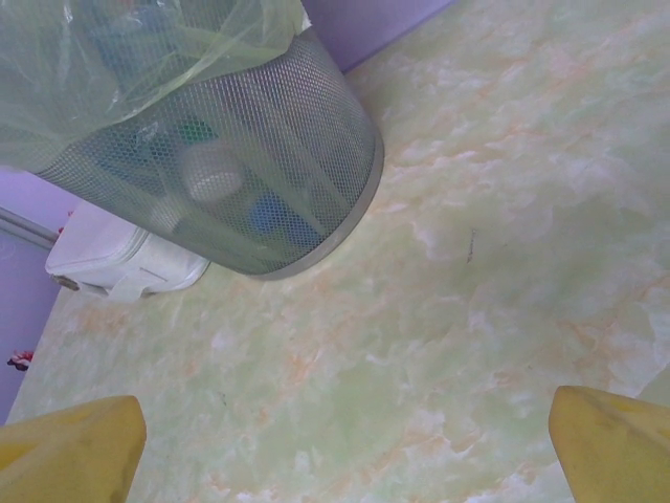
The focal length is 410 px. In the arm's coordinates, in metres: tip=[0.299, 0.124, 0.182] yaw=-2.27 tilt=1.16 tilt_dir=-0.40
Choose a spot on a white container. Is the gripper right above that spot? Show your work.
White container: pixel (119, 262)
Going straight down, the gripper lands at: (539, 483)
Offset right in the picture ≈ -0.332 m
Offset up in the picture ≈ 0.222 m
Picture right, in the arm's axes = (cos(yaw), sin(yaw)) = (cos(-2.27), sin(-2.27)) = (-0.644, -0.765)
Picture up, in the arm's axes = (-sin(yaw), cos(yaw)) = (0.765, -0.644)
Move = offset right * picture right + offset up * picture up = -0.332 * (-0.644, -0.765) + 0.222 * (0.765, -0.644) = (0.384, 0.111) m
New position = tip + move = (0.299, 0.124) + (0.384, 0.111) = (0.683, 0.235) m
Length of the move = sqrt(0.384^2 + 0.111^2) = 0.400 m
Lined up (within 0.02 m)? 0.400 >= 0.02, so no
